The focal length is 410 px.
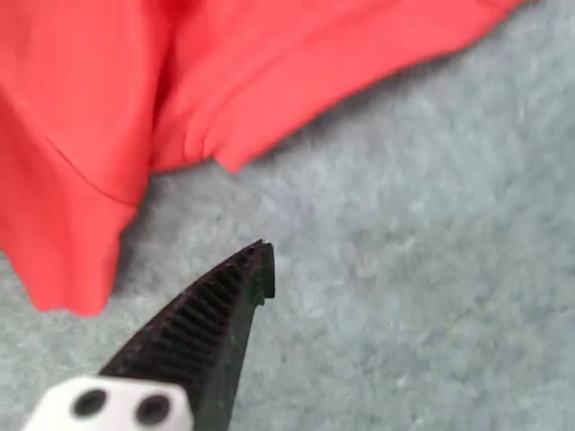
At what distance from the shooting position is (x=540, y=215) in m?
0.182

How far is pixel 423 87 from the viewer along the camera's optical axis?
0.538 ft

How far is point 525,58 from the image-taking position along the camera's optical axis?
164 millimetres

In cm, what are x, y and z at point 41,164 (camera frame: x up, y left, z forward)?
(1.9, 10.0, 17.1)

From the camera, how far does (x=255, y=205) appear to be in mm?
181

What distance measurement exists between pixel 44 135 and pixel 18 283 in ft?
0.270

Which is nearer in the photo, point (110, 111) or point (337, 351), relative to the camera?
point (110, 111)

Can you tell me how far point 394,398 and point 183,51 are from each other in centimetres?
20.4

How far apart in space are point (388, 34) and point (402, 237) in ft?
0.284

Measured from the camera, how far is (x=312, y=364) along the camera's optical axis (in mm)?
217

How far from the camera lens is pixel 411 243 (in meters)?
0.188

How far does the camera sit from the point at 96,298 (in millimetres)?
190

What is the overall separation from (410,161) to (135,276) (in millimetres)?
138

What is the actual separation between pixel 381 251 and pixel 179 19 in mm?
130

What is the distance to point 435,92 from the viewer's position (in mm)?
165

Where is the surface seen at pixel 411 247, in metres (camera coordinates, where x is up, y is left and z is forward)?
(-0.018, -0.060, 0.189)

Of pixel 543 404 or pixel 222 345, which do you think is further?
pixel 543 404

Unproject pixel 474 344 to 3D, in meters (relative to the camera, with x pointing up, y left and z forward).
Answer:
(-0.070, -0.099, 0.211)

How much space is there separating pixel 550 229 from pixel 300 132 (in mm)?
122

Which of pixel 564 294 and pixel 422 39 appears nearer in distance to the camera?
pixel 422 39

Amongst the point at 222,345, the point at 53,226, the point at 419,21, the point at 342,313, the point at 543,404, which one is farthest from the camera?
the point at 543,404

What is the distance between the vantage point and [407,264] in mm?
192

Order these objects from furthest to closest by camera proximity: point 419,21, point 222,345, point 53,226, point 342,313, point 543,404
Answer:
point 543,404 > point 342,313 > point 53,226 > point 419,21 > point 222,345
